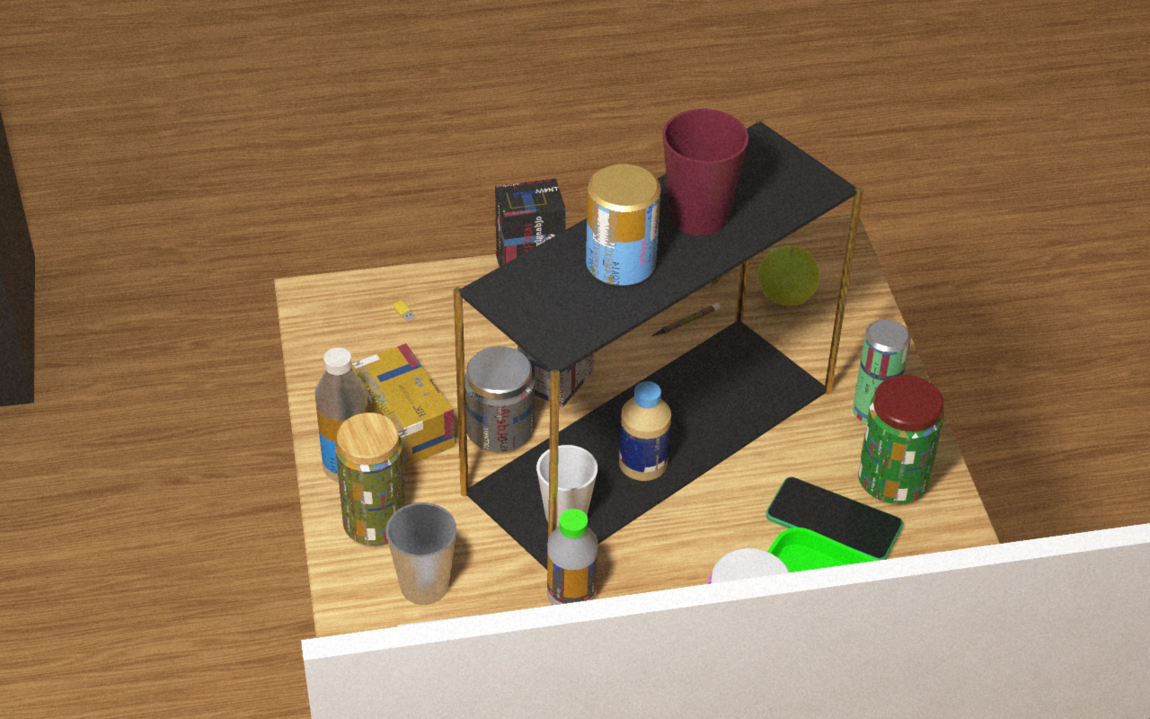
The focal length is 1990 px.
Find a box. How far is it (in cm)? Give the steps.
Pixel: (408, 402)
Endpoints: (375, 355), (438, 453)
Size in pixels = sqrt((438 - 375)^2 + (453 - 355)^2) = 117 px
Real size ≈ 14.1 cm
Depth = focal length * real size / size in pixels = 1990 * 14.1 / 117 = 239.8 cm
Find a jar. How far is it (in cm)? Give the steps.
Pixel: (499, 399)
Endpoints: (499, 346), (499, 451)
Size in pixels = 451 - 346 = 105 px
Real size ≈ 12.4 cm
Depth = focal length * real size / size in pixels = 1990 * 12.4 / 105 = 235.0 cm
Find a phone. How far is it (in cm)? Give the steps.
Pixel: (835, 518)
Endpoints: (774, 496), (894, 542)
Size in pixels = sqrt((894 - 774)^2 + (542 - 496)^2) = 129 px
Real size ≈ 14.5 cm
Depth = focal length * real size / size in pixels = 1990 * 14.5 / 129 = 223.7 cm
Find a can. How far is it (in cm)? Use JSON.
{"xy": [880, 361], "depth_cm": 230.7}
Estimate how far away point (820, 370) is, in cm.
245.2
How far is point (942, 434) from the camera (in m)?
2.380
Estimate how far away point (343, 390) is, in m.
2.214
